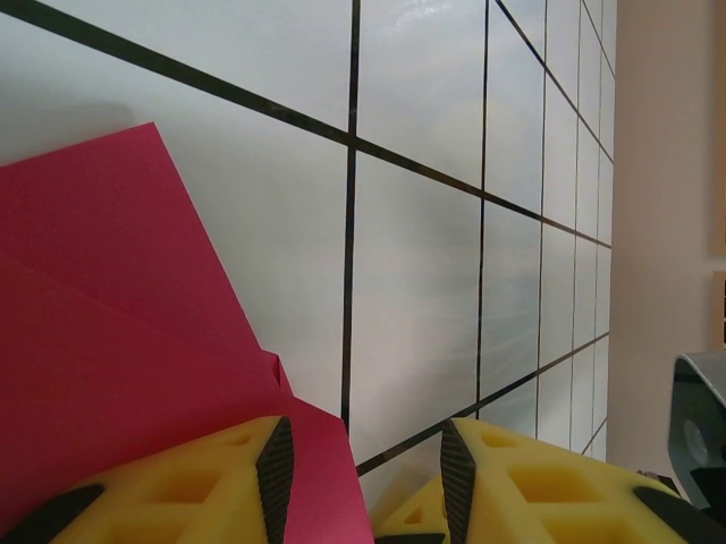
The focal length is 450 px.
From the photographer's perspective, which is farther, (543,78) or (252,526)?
(543,78)

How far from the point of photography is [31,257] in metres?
0.069

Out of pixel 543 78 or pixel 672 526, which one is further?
pixel 543 78

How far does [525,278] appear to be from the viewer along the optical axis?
267 millimetres

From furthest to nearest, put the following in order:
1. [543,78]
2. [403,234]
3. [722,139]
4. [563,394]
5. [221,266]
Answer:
[722,139]
[563,394]
[543,78]
[403,234]
[221,266]

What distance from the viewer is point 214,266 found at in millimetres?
95

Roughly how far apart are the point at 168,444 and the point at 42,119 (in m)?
0.057

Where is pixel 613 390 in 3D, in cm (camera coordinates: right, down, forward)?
(32.3, 14.8, 57.0)

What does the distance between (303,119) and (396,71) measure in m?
0.052

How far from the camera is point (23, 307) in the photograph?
0.209 ft

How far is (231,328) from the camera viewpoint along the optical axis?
0.098m

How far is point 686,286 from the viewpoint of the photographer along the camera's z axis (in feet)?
1.743

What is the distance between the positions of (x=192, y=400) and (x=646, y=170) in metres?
0.628

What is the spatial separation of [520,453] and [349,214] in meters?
0.082

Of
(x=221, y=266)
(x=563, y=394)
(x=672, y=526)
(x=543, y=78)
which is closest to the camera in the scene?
(x=672, y=526)

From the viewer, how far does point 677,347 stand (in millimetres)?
536

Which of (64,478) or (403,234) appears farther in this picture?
(403,234)

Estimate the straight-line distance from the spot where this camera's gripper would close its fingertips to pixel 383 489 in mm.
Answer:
68

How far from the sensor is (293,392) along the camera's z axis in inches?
4.56

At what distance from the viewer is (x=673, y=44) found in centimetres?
54.1

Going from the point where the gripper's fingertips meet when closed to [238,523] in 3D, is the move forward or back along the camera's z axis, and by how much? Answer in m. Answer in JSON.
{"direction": "back", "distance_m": 0.033}

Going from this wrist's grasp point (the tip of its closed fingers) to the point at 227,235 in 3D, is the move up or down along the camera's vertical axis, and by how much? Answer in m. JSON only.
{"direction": "up", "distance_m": 0.043}

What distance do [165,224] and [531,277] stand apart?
9.35 inches

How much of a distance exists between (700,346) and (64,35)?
0.650 metres

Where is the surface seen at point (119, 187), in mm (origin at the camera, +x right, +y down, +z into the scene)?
(-43, -16, 80)

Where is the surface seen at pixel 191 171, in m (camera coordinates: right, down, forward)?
(-0.035, -0.021, 0.091)

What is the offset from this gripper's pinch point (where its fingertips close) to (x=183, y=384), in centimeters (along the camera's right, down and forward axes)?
(-3.3, -1.4, -1.4)
